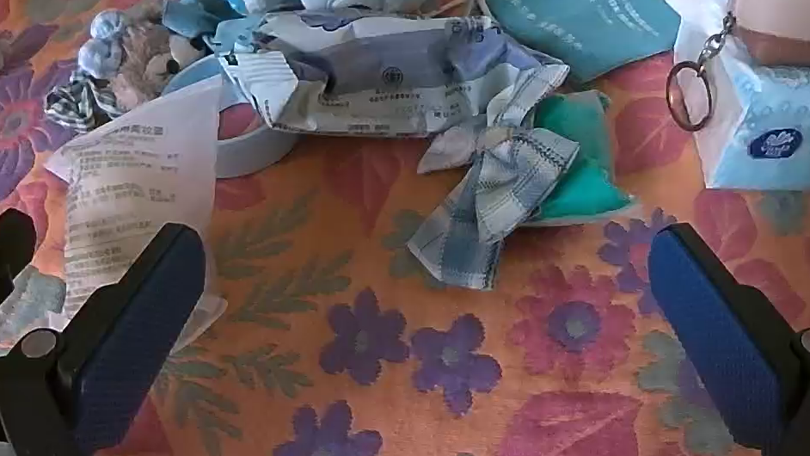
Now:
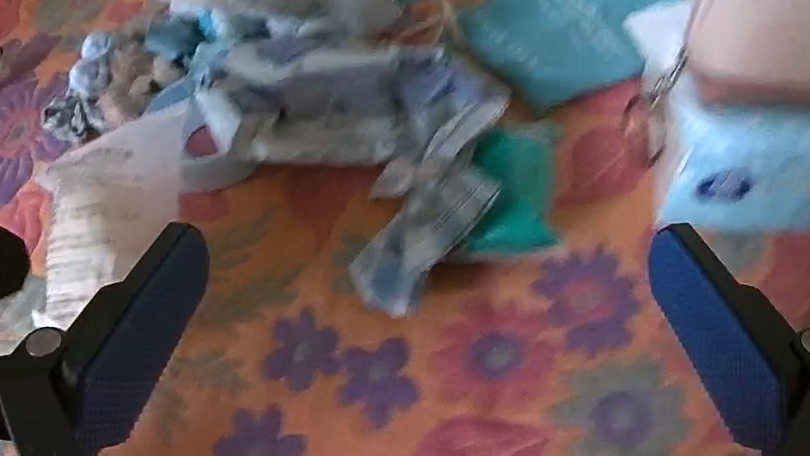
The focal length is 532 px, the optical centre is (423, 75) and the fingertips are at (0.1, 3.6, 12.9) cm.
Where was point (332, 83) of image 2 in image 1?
[383, 51]
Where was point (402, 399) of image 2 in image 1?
[481, 380]
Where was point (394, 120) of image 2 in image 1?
[446, 90]
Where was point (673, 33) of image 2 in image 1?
[712, 2]
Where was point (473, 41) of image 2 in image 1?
[502, 20]
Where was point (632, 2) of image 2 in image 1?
out of view
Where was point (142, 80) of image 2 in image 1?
[159, 60]
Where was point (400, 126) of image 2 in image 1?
[452, 95]
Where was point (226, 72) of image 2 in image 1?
[272, 37]
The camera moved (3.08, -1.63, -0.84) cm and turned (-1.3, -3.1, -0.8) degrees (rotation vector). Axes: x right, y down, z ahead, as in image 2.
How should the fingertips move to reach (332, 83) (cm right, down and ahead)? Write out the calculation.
Match in image 1: (383, 51)
Lens distortion: small
Without the rotation = (383, 51) rotated by (1.3, 3.1, 0.8) degrees = (412, 39)
Parallax in x = 412 − 332 = 80 px
Pixels from centre = 412 − 423 = -11 px
Depth = (focal length × move right − pixels from centre × move ahead) / parallax = (532 × 3.08 − (-11) × (-0.84)) / 80 = (1638.56 − 9.24) / 80 = 1629.32 / 80 = 20.4 cm
Right of the camera = (x − centre x) × depth / focal length = (332 − 423) × 20.4 / 532 = -3.5 cm
Down from the camera = (y − centre y) × depth / focal length = (83 − 75) × 20.4 / 532 = 0.3 cm
Offset = (right, down, depth) − fingertips = (-3.5, 0.3, 20.4) − (0.1, 3.6, 12.9) = (-3.6, -3.3, 7.5) cm
Is that point where the fingertips would close? no
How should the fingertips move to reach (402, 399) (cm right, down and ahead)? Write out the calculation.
Match in image 1: (481, 380)
Lens distortion: too large to triangulate
Estimated depth ≈ 14.9 cm
Right of the camera ≈ -0.7 cm
Down from the camera ≈ 10.5 cm
Offset = (right, down, depth) − fingertips = (-0.7, 10.5, 14.9) − (0.1, 3.6, 12.9) = (-0.8, 6.9, 2.0) cm
Is that point where the fingertips would close? no
